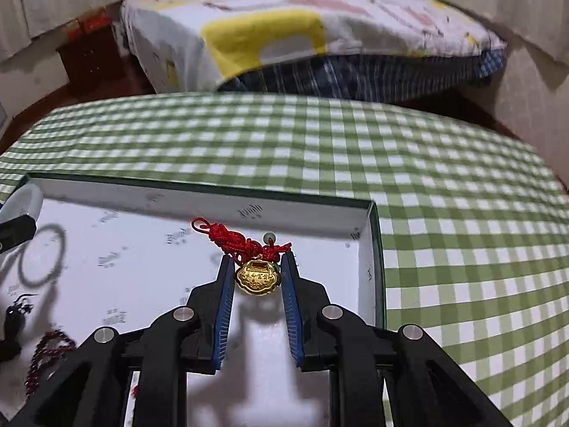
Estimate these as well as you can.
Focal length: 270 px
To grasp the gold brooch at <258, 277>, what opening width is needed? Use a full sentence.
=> Width-wise, the gold brooch at <258, 277> comes in at 0.019 meters.
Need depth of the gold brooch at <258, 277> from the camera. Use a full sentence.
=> The picture puts the gold brooch at <258, 277> at a depth of 0.120 meters.
